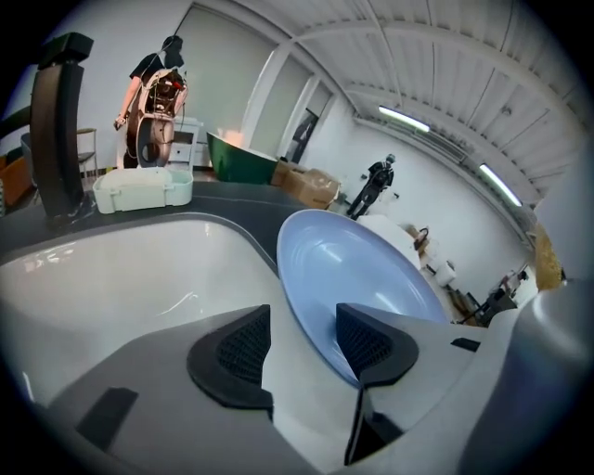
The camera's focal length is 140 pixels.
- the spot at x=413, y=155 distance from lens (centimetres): 285.3
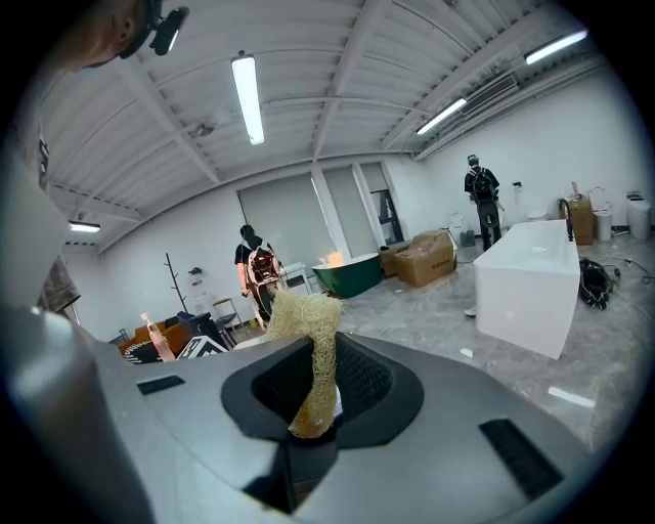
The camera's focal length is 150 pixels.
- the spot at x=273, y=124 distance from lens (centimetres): 173.9
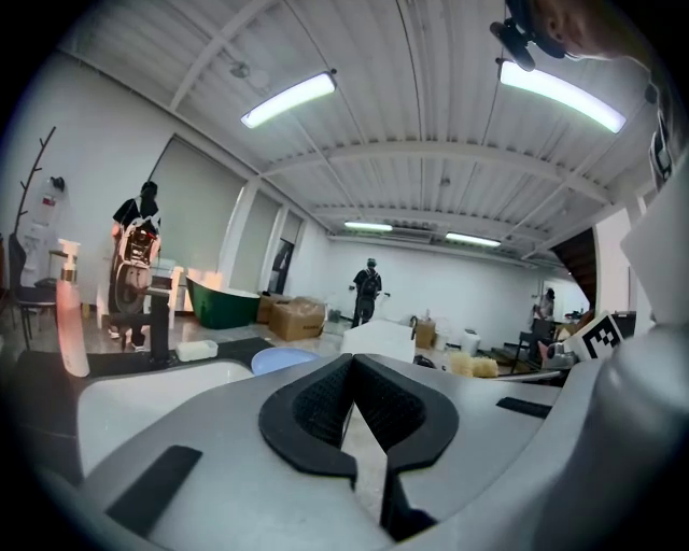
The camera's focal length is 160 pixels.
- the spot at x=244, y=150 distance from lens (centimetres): 203.6
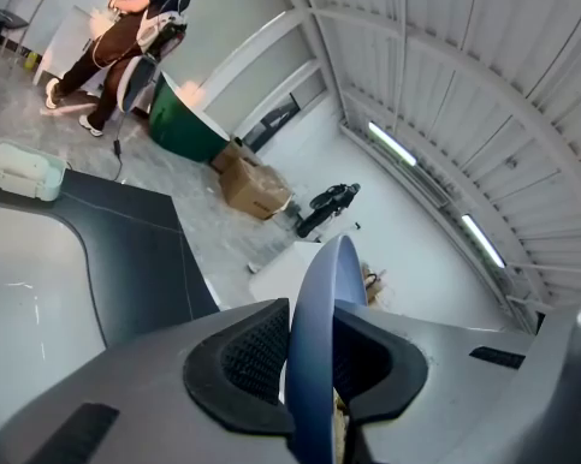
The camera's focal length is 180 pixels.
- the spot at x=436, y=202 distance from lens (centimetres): 299.2
